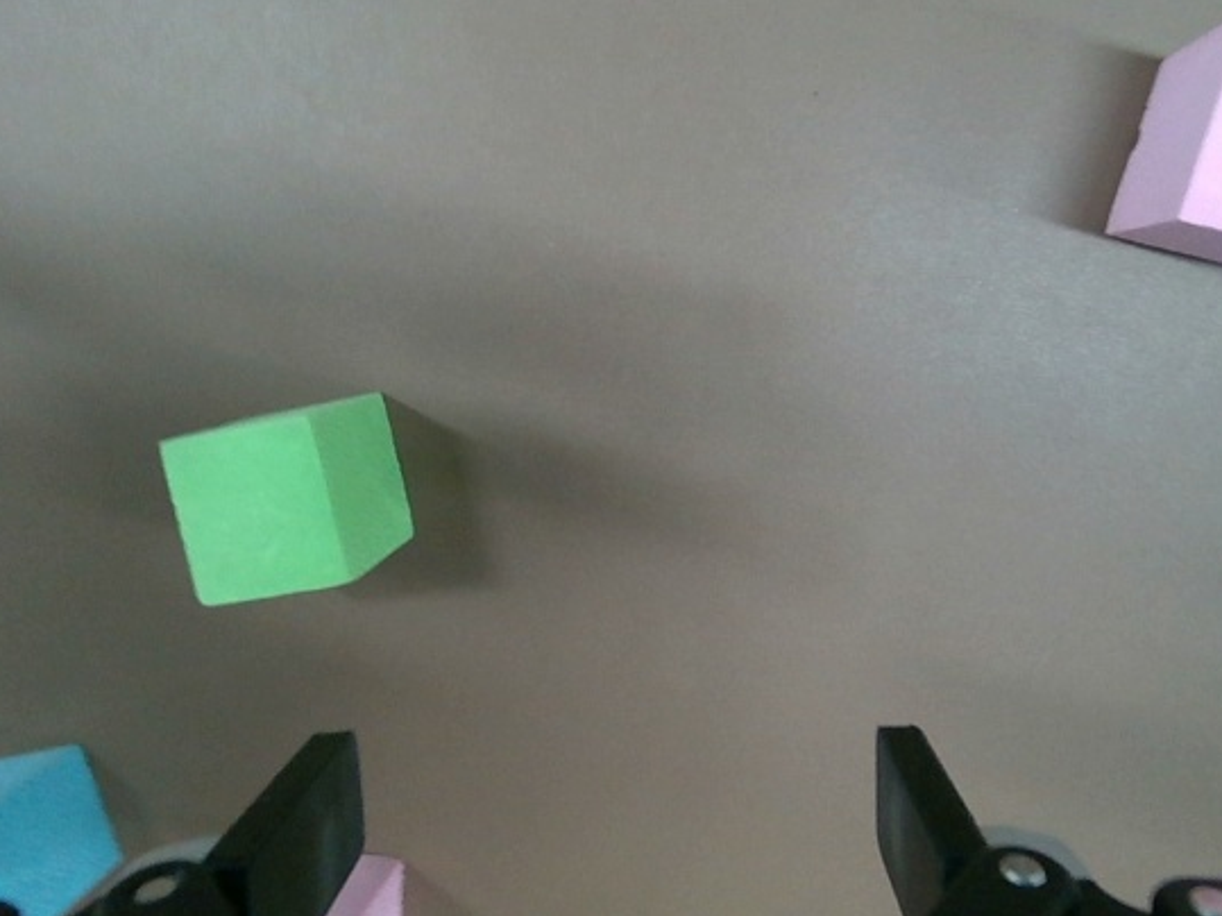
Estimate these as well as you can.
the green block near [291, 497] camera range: 0.295m
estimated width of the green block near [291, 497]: 0.080m
